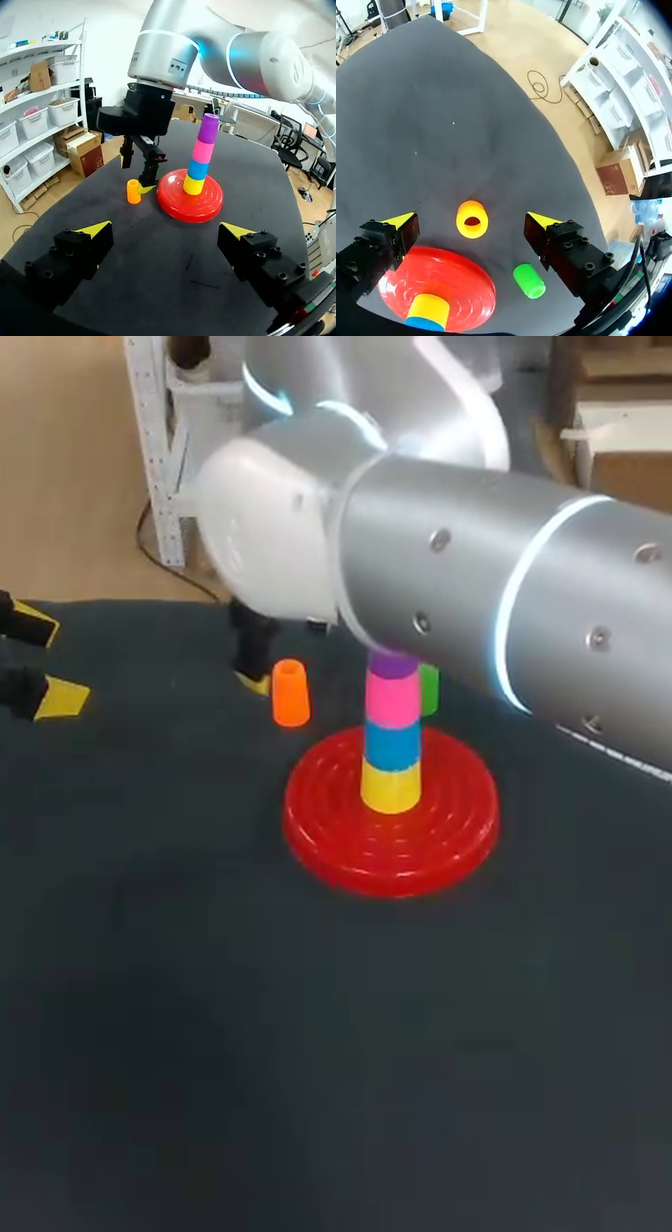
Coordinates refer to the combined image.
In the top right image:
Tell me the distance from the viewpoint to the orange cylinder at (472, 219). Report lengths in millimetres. 125 millimetres.
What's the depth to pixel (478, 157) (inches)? 7 inches.
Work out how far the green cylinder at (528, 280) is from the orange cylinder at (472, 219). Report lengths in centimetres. 11 centimetres.
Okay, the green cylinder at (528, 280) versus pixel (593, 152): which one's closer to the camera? The green cylinder at (528, 280).
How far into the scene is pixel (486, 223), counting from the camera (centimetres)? 13 centimetres.
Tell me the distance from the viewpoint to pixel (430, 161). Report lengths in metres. 0.16 metres.
